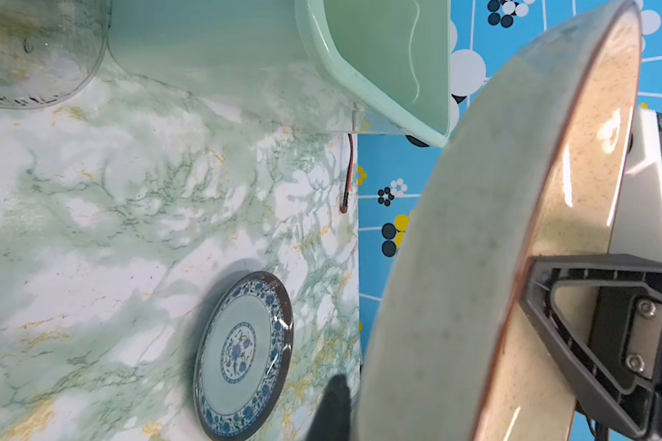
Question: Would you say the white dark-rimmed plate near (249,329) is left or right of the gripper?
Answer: left

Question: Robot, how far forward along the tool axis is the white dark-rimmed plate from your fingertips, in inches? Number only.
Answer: 11.0

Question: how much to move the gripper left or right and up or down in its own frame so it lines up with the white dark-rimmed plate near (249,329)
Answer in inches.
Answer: 5.2 left; 11.2 down

